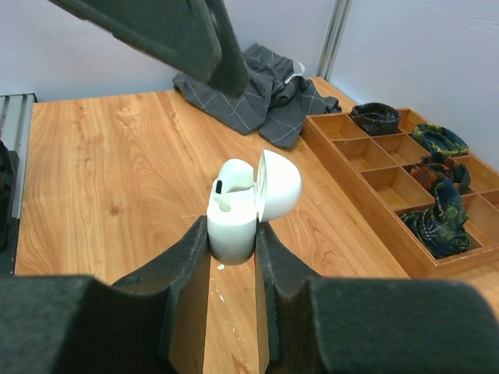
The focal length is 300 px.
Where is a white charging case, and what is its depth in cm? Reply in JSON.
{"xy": [243, 202], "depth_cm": 12.6}
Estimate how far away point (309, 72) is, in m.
0.878
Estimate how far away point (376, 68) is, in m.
0.725
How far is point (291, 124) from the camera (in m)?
0.625
